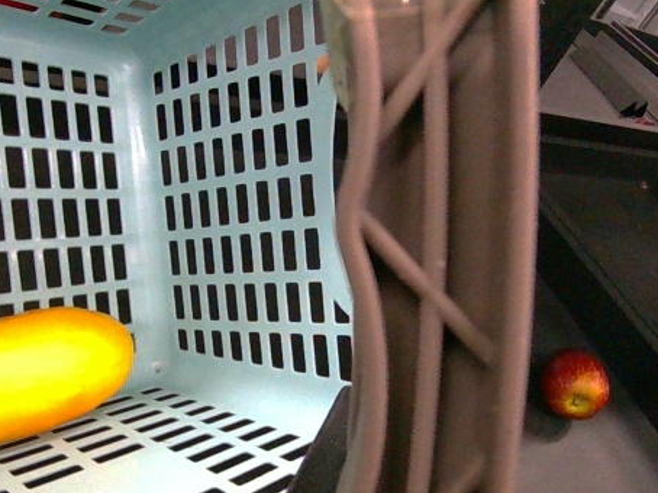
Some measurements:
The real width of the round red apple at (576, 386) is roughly 7.8 cm.
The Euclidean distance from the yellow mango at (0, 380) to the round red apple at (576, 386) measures 63.7 cm.
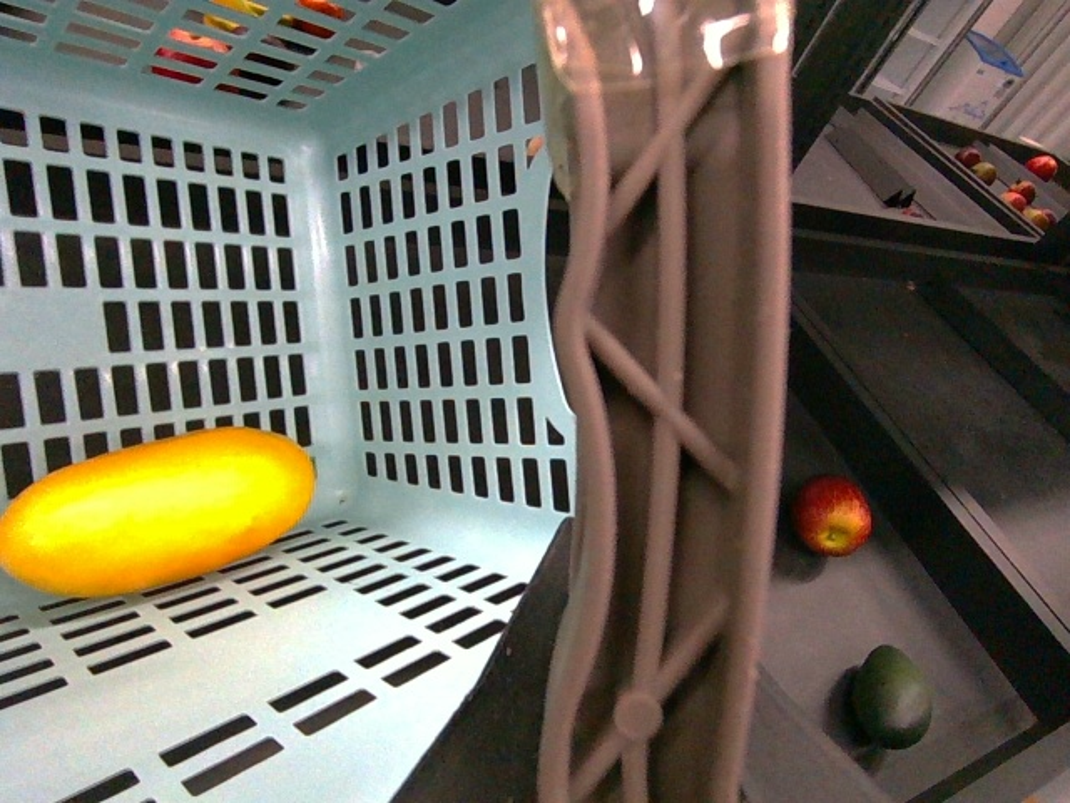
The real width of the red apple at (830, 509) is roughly 8.2 cm.
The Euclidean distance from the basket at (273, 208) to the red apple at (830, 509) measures 61.0 cm.
